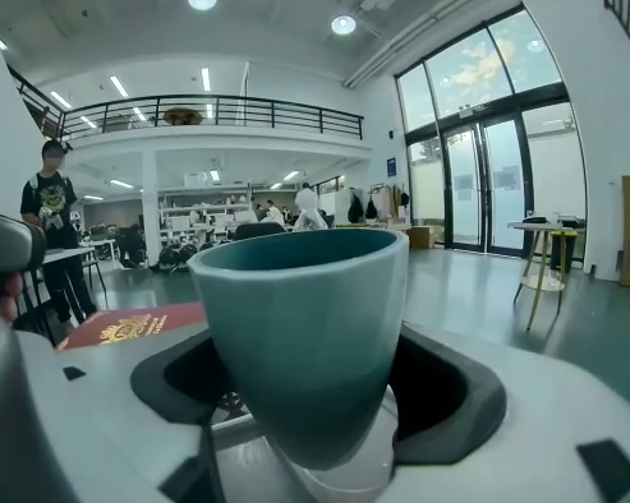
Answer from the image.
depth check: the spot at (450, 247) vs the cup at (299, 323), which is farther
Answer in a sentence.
As for the spot at (450, 247) and the cup at (299, 323), the farther away is the spot at (450, 247).
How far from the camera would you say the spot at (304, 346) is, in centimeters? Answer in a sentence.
Along the camera's viewing axis, the spot at (304, 346) is 6.8 cm out.
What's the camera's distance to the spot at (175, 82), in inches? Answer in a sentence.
The distance between the lens and the spot at (175, 82) is 110.8 in.
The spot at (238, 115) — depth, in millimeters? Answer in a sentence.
Measured from the camera, the spot at (238, 115) is 3329 mm away.
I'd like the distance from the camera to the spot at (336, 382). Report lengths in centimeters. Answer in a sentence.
In camera coordinates, the spot at (336, 382) has a depth of 7.6 cm.
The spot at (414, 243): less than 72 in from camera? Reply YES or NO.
NO
